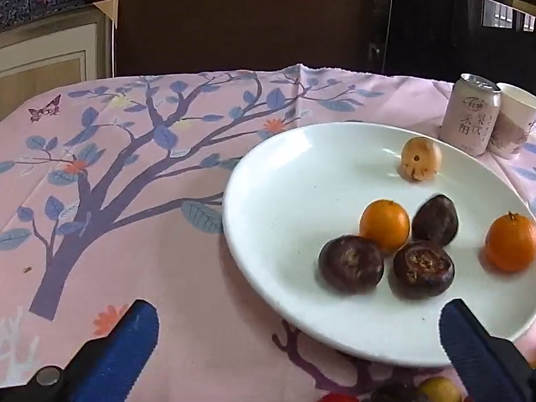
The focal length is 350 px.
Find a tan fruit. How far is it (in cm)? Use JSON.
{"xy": [422, 166], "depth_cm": 31.0}
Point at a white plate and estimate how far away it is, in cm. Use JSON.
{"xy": [292, 186], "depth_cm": 29.3}
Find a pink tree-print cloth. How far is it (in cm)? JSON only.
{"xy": [107, 197], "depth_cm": 27.5}
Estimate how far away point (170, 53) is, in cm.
97.2
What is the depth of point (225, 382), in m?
0.170
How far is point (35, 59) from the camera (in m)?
0.822
